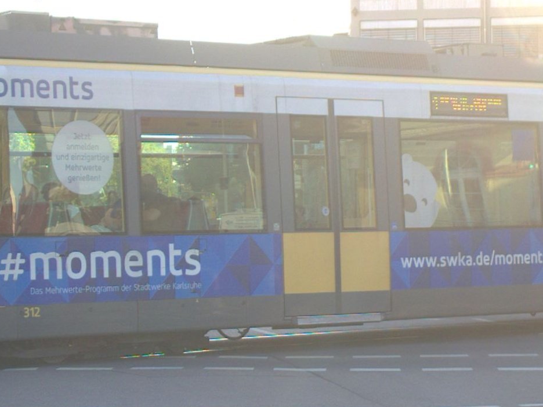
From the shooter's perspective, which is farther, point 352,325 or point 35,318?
point 352,325

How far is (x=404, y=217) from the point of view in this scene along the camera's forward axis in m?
22.1

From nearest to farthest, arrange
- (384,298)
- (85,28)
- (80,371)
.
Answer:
(80,371) → (85,28) → (384,298)

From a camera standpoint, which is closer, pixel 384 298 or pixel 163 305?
pixel 163 305

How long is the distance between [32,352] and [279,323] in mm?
2918

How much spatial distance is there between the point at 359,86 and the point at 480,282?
2774mm

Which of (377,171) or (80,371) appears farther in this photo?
(377,171)

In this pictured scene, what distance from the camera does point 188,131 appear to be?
20471 millimetres

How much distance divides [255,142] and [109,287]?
241 centimetres

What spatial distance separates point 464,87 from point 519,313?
270 cm

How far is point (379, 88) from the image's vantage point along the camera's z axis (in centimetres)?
2202

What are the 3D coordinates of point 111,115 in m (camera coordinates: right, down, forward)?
(-1.59, -0.87, 19.66)

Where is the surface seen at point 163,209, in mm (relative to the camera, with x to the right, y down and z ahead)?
(-1111, 60, 20342)

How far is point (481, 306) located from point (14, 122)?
5.71 meters

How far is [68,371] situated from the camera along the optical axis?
18873mm

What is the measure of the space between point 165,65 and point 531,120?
5181 mm

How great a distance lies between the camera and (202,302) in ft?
66.7

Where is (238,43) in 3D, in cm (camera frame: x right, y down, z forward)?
(-36, -169, 2117)

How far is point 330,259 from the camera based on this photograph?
21549 mm

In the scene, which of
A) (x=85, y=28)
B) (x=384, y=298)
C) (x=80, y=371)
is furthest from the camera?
(x=384, y=298)

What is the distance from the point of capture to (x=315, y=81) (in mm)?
21486

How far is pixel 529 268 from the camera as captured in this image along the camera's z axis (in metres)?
23.3

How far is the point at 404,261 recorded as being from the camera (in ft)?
72.5
